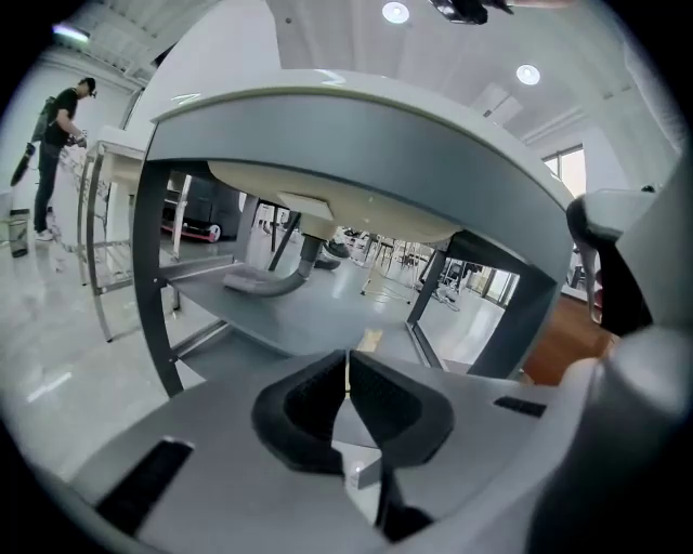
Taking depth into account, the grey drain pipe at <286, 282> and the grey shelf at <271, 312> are 2.8 in apart.
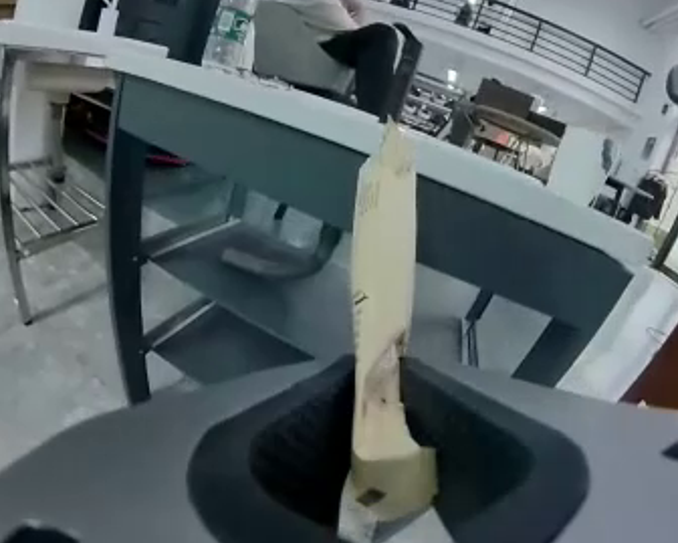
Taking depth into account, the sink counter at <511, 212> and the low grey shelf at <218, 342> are 28.6 in apart.
